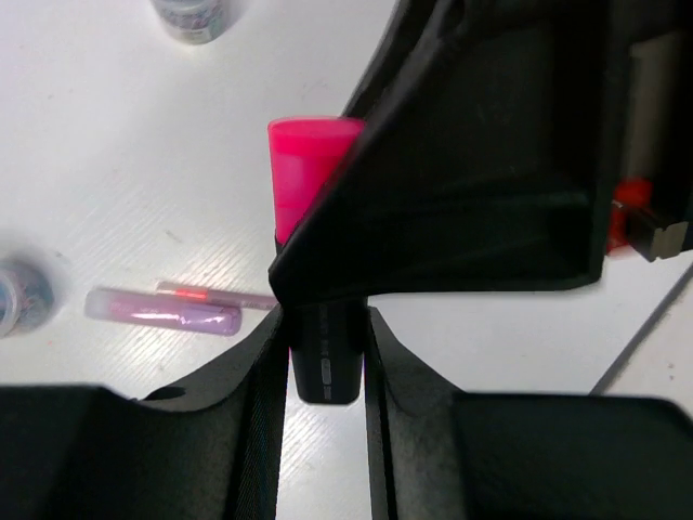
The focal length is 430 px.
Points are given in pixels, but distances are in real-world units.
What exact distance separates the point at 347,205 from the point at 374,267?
0.059ft

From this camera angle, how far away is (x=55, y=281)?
33.4 cm

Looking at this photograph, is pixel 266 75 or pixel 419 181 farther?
pixel 266 75

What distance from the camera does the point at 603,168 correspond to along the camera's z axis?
0.074 meters

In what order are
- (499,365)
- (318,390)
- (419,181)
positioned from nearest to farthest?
(419,181) < (318,390) < (499,365)

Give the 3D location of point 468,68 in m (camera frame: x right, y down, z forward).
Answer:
(0.022, -0.034, 0.075)

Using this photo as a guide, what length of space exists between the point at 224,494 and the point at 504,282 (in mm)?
75

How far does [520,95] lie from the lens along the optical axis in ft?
0.252

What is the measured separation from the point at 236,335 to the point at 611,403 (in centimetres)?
34.3

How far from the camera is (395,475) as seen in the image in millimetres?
58

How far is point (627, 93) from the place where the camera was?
68 millimetres

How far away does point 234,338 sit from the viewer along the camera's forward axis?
0.354m

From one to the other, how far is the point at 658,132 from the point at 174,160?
33.9 cm

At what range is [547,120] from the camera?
0.080 meters

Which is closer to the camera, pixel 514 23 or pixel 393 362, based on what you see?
pixel 514 23

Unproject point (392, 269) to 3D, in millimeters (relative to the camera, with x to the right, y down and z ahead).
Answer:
(12, 2, 104)

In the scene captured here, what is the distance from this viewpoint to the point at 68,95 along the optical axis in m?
0.337

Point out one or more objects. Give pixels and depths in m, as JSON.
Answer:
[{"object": "thin pen", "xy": [223, 294], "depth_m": 0.351}, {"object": "magenta marker", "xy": [310, 161], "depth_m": 0.098}, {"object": "lilac marker", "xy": [162, 311], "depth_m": 0.338}]
